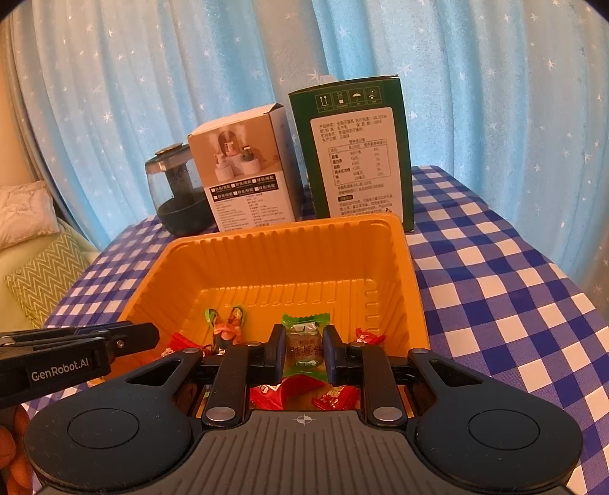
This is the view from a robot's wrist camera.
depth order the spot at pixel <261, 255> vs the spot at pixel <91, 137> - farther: The spot at pixel <91, 137>.
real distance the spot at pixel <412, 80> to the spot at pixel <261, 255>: 47.8 cm.
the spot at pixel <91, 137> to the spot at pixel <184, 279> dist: 97.9 cm.
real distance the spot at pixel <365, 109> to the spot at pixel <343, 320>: 22.6 cm.
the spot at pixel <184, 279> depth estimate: 33.1 cm.
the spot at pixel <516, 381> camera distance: 17.2 cm.
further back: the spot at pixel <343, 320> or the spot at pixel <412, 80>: The spot at pixel <412, 80>.
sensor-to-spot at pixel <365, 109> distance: 27.7 cm.
